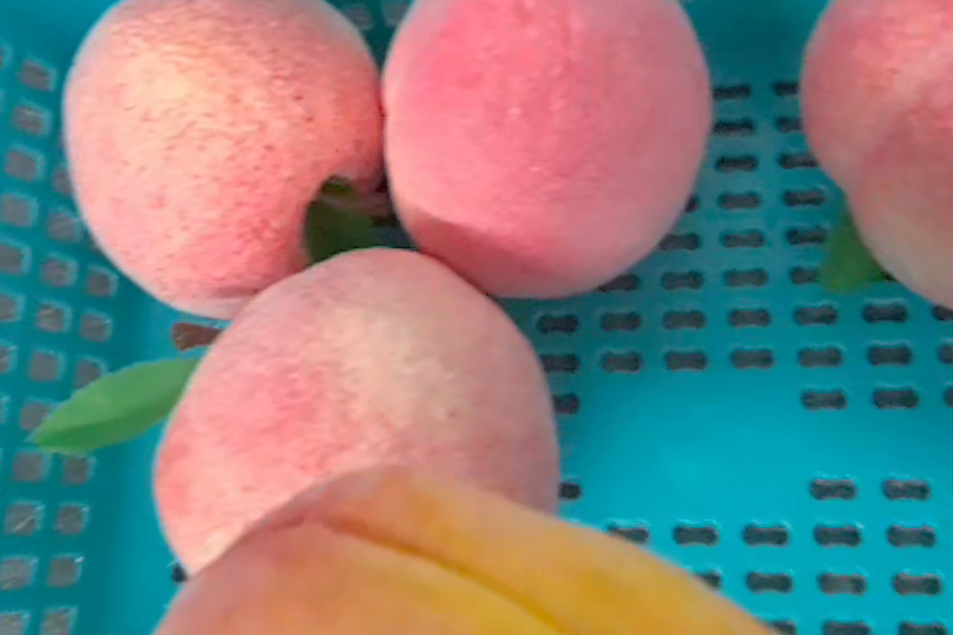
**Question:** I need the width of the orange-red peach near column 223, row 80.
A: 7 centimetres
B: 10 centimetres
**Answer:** A: 7 centimetres

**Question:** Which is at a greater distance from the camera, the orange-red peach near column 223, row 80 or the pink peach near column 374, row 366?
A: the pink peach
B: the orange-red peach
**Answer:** B: the orange-red peach

